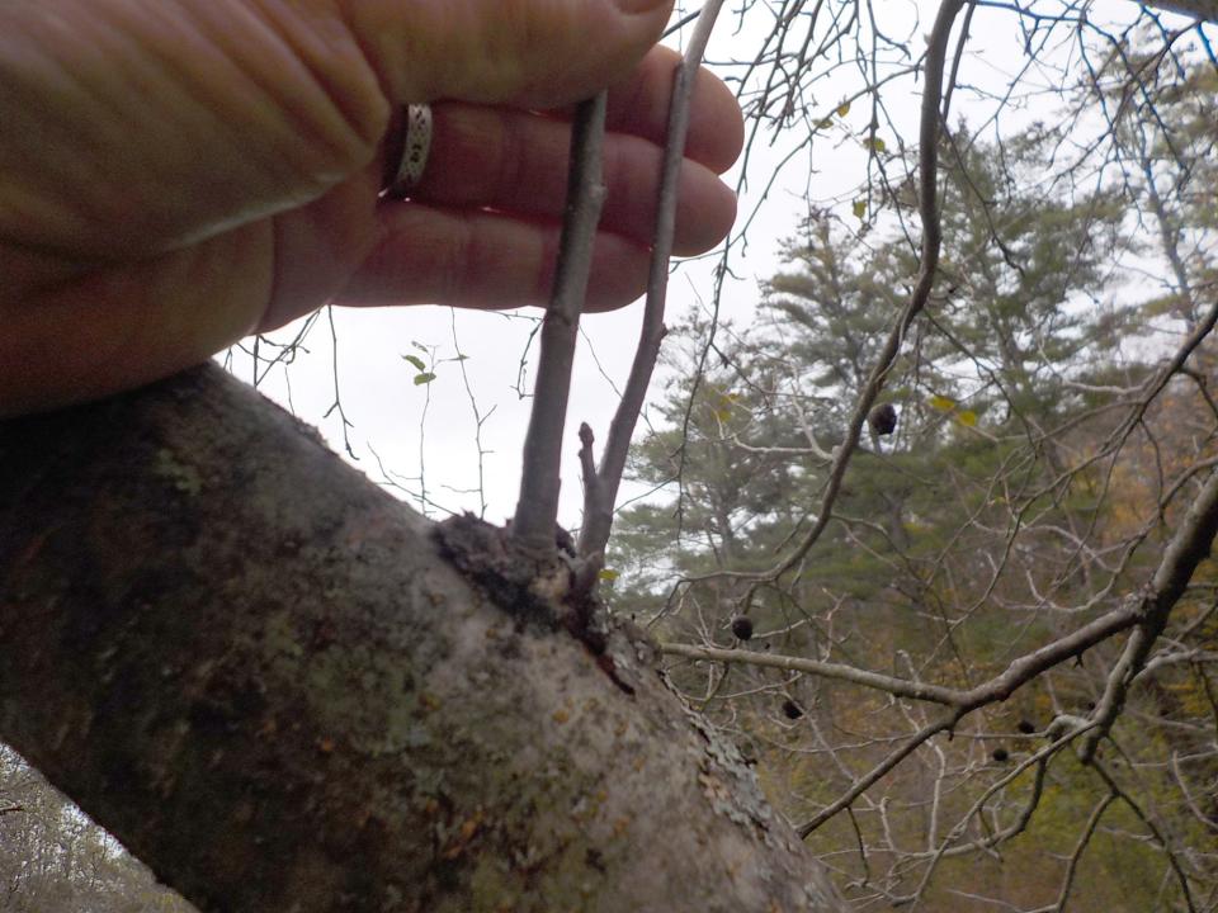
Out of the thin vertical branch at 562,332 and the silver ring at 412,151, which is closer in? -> the thin vertical branch
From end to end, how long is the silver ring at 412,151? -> 2.2cm
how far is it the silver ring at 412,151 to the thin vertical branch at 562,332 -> 7.5cm
